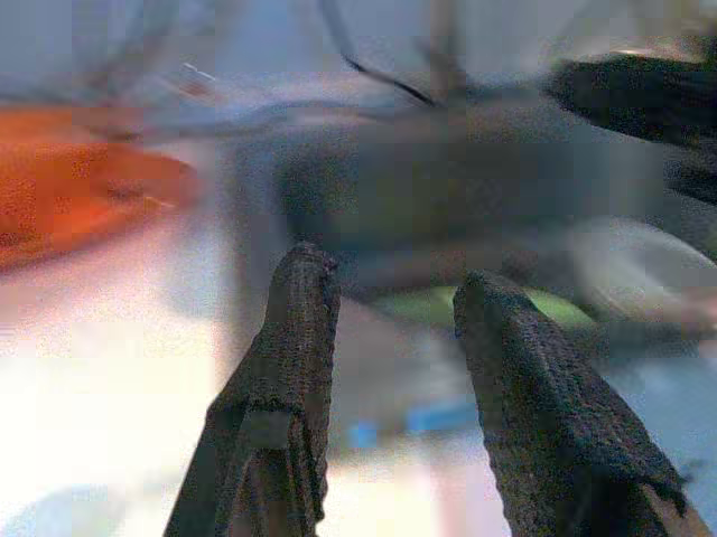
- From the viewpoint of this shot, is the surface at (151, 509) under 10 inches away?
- yep
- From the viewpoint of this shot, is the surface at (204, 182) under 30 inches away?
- yep
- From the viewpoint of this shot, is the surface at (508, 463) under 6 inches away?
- yep
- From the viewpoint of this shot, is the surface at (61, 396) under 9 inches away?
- yep
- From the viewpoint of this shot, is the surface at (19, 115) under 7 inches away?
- nope
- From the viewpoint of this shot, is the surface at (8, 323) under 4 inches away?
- nope
